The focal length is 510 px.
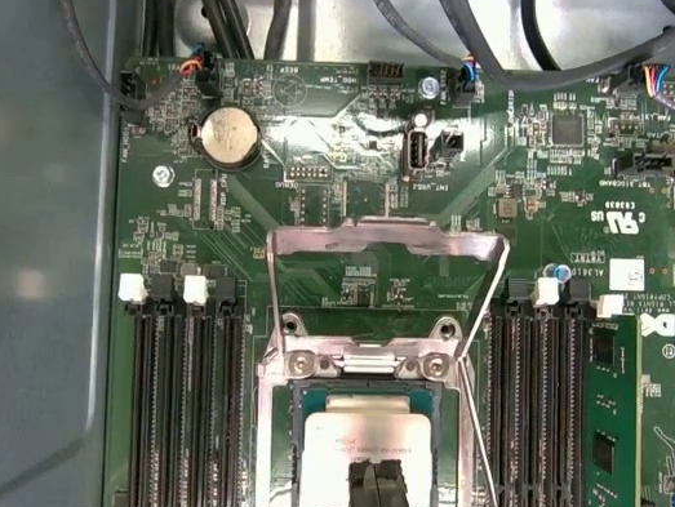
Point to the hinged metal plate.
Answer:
(385, 231)

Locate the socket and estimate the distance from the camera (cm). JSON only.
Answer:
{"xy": [271, 472], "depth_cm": 17.4}

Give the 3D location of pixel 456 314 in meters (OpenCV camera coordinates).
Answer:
(0.042, 0.022, 0.182)

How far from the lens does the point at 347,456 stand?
0.169 meters

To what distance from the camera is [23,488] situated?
133mm

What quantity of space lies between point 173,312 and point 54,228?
44 mm

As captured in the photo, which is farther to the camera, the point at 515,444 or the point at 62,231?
the point at 515,444

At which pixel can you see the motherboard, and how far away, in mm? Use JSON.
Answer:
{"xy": [346, 98], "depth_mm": 188}

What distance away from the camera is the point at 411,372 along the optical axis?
0.175 meters

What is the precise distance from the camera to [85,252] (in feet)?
0.546

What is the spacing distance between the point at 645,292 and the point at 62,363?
198 mm

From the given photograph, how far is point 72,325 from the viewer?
15.8 cm

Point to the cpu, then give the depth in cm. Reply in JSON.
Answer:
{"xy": [340, 439], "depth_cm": 16.9}

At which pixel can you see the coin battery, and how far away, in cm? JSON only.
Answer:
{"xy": [227, 136], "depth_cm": 18.0}

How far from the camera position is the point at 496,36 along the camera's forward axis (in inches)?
8.04

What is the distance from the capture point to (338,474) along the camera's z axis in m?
0.168

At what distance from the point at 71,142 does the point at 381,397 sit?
0.128m

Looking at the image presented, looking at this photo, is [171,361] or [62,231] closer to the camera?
[62,231]

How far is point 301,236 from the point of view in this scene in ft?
0.584

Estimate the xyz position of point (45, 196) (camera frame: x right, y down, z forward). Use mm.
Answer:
(-81, -16, 143)

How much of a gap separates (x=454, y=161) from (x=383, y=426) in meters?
0.097
